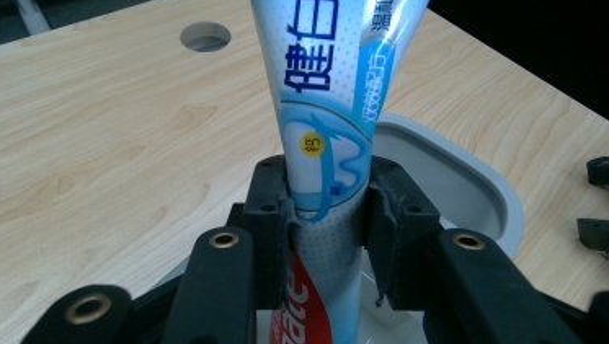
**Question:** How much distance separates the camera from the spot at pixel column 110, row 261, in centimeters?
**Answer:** 21.5 cm

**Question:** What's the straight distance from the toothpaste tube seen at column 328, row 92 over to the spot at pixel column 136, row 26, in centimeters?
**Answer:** 34.6 cm

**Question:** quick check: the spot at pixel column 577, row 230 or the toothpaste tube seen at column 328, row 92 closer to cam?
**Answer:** the toothpaste tube seen at column 328, row 92

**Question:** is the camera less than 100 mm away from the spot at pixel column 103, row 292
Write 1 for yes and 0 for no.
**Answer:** 1

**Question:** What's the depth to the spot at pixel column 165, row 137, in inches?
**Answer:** 10.7 in

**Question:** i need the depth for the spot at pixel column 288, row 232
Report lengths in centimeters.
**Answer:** 8.5 cm

